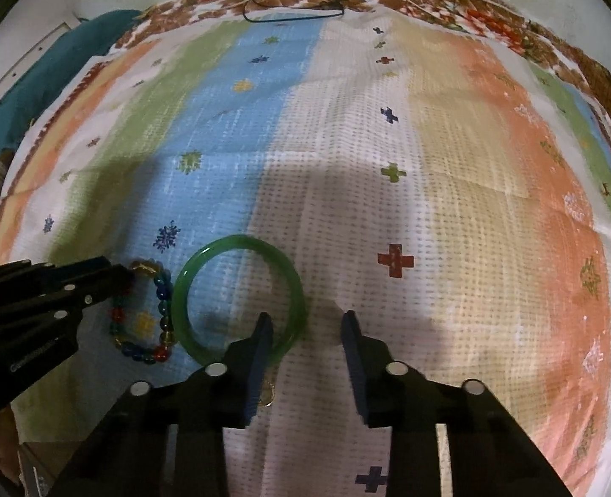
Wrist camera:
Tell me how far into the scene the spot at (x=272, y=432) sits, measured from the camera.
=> 10.1 cm from the camera.
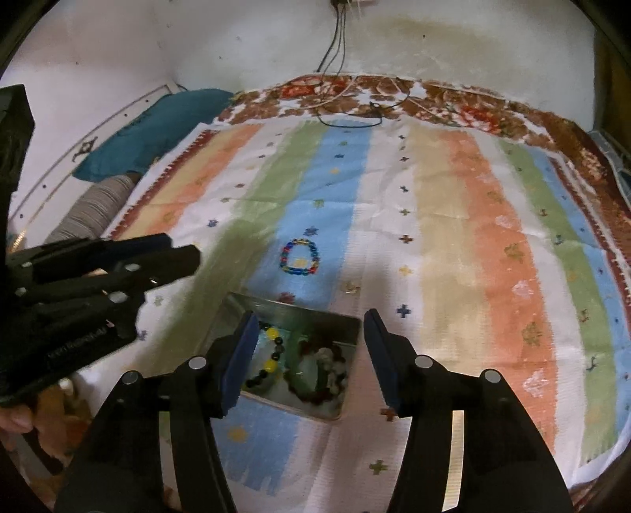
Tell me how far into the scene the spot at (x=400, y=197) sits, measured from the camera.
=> 38.2 cm from the camera.
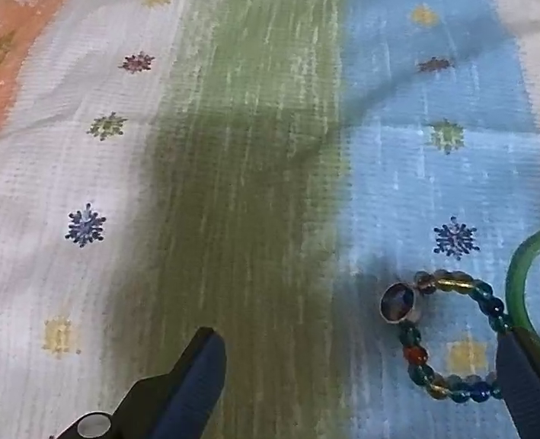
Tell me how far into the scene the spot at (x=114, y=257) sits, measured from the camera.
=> 21.9 cm from the camera.
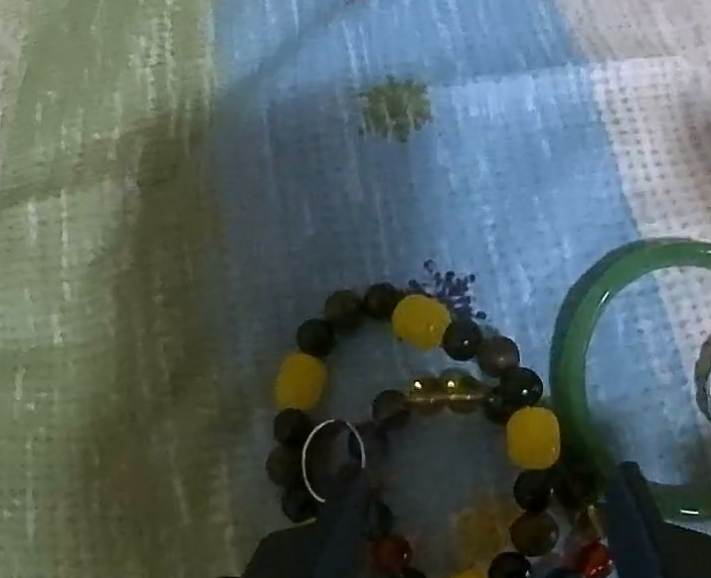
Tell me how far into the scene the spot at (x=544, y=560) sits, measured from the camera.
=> 12.9 cm from the camera.
